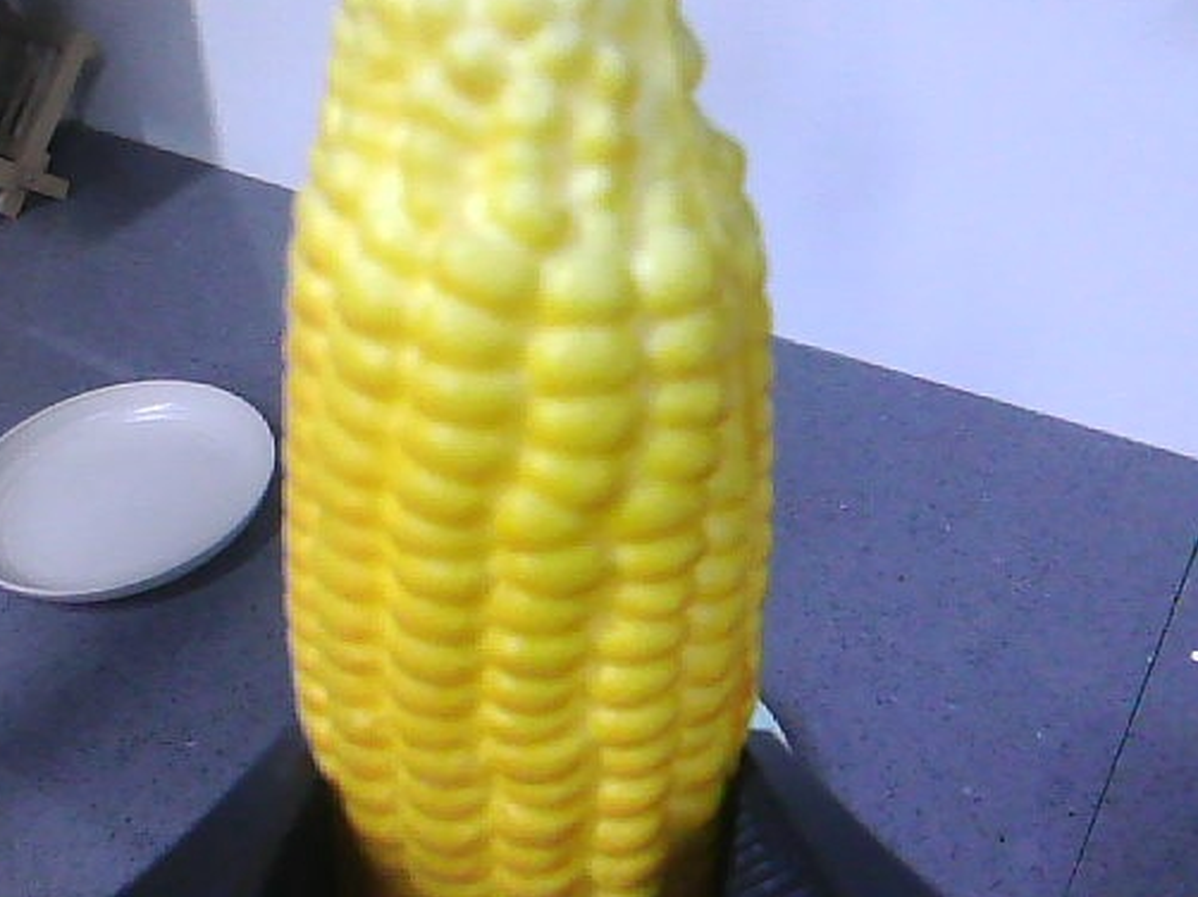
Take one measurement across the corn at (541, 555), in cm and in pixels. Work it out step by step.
Actual size ≈ 3.8 cm
Opposite edges: (287, 555), (767, 555)
Apparent size = 767 - 287 = 480 px
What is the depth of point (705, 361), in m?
0.08
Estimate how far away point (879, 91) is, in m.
0.70
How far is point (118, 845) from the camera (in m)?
0.59
